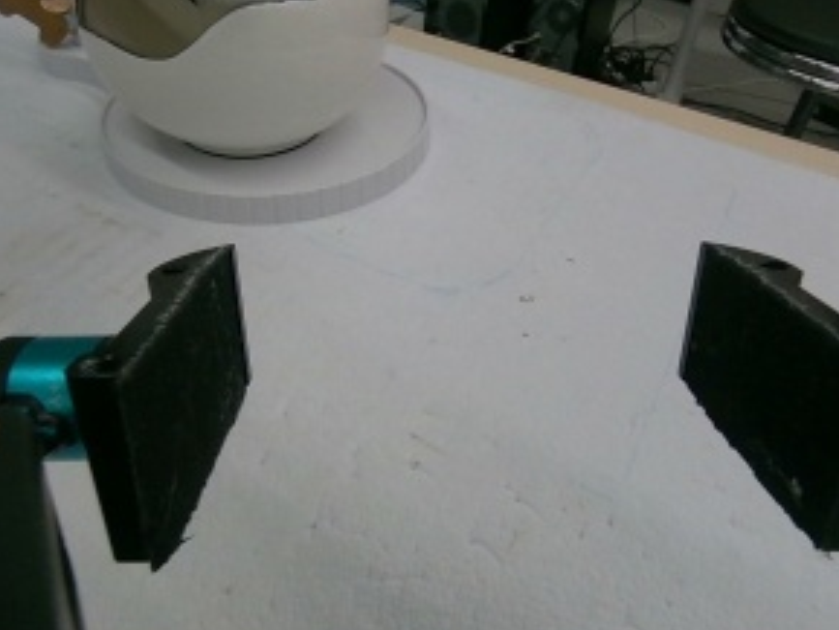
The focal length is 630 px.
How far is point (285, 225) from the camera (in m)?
0.282
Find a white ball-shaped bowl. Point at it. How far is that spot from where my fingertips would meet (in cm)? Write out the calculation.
Where the fingertips would meet: at (464, 355), depth ≈ 11.2 cm
White ball-shaped bowl: at (280, 65), depth ≈ 24.5 cm
Forward = object depth - fingertip depth = 24.5 - 11.2 = 13.3 cm
Right of the fingertips ≈ -6.1 cm
Down from the fingertips ≈ -10.5 cm
Distance = sqrt(forward^2 + right^2 + down^2) = sqrt(13.3^2 + (-6.1)^2 + (-10.5)^2) = 18.0 cm
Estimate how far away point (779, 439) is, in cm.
8.9
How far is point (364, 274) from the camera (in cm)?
26.0
